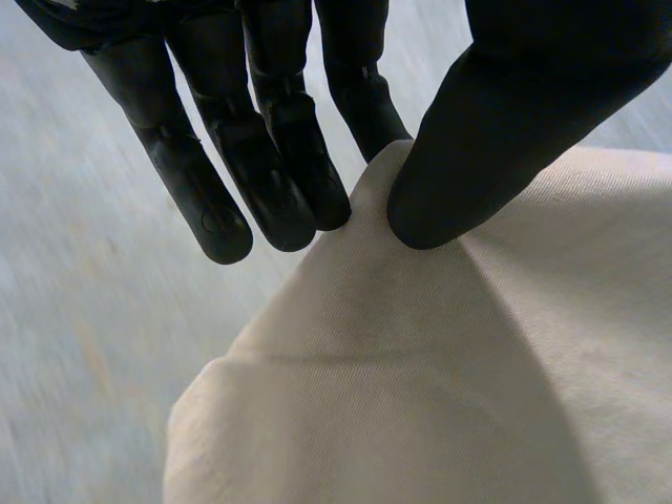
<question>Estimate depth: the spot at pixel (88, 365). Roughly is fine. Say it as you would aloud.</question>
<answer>fifty-six centimetres</answer>
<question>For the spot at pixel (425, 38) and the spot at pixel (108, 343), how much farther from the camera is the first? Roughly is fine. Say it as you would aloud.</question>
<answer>twenty-five centimetres</answer>
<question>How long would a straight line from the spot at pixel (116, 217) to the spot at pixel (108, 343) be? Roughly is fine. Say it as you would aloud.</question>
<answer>nineteen centimetres</answer>
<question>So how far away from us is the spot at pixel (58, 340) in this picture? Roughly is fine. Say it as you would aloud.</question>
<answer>fifty-six centimetres</answer>
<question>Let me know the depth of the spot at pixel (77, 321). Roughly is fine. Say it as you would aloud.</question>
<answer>fifty-seven centimetres</answer>
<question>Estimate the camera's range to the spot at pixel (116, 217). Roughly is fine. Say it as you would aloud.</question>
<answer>sixty-two centimetres</answer>
